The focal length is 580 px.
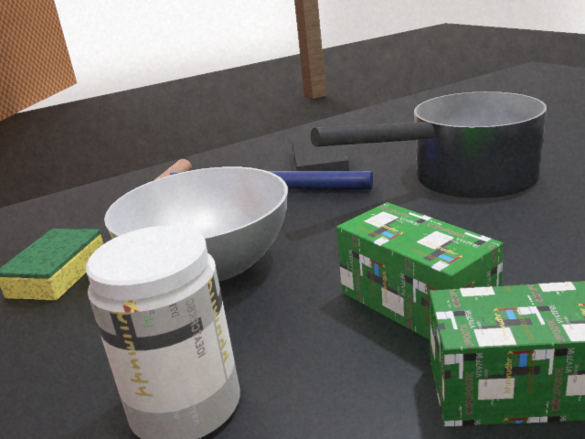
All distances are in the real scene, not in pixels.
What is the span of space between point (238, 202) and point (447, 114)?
353 mm

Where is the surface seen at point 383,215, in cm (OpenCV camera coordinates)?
(8.7, -0.4, 55.2)

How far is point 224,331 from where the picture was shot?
0.419 meters

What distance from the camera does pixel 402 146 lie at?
0.942 m

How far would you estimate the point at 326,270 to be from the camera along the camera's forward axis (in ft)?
2.029

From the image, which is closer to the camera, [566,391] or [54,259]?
[566,391]

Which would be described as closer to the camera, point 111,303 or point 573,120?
point 111,303

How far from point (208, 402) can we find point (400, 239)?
212 millimetres

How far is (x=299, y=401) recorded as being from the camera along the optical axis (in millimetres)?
447

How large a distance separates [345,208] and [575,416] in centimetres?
41.2

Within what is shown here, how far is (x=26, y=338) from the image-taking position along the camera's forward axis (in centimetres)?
57.0

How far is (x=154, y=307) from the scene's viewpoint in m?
0.368

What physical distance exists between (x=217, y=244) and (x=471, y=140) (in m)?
0.350

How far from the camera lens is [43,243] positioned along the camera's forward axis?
68.0 centimetres

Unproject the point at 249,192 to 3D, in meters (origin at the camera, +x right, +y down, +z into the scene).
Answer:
(-0.052, -0.033, 0.703)

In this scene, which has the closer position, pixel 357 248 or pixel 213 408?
pixel 213 408

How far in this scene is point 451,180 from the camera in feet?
2.431
